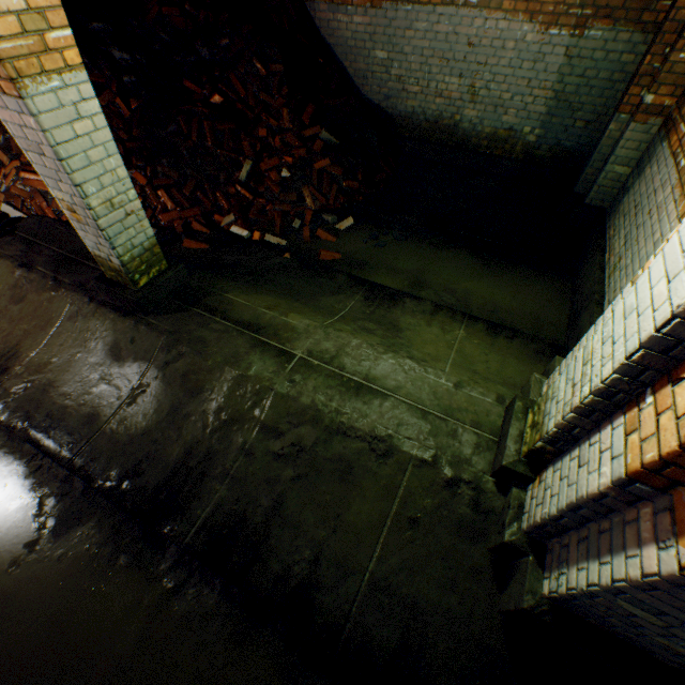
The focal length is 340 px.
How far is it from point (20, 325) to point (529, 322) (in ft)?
18.7

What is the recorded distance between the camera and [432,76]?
5.19m

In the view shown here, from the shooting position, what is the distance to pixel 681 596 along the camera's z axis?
49.6 inches

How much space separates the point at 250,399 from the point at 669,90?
5.50m

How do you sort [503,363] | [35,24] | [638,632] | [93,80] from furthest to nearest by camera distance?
[93,80]
[503,363]
[35,24]
[638,632]

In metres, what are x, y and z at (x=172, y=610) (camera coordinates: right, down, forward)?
(-1.15, 1.82, 2.33)

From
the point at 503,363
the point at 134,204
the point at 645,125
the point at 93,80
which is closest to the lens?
the point at 134,204

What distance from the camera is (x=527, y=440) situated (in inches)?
91.8

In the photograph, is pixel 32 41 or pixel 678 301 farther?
pixel 32 41

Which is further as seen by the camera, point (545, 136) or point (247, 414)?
point (545, 136)

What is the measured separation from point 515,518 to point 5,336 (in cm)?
499

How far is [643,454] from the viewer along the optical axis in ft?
4.32

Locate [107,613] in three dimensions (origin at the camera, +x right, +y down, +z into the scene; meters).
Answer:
(-1.58, 1.83, 2.31)

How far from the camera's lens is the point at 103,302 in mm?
3535

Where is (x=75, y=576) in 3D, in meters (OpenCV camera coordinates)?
(-1.90, 1.66, 2.44)

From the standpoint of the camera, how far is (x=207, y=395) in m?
3.03

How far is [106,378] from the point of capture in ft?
10.7

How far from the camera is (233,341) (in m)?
3.23

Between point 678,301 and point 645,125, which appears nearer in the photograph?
point 678,301

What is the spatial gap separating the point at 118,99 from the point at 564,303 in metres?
7.11

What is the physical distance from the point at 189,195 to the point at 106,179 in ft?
8.59

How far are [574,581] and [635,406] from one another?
3.09ft

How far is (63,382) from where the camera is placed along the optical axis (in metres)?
3.27
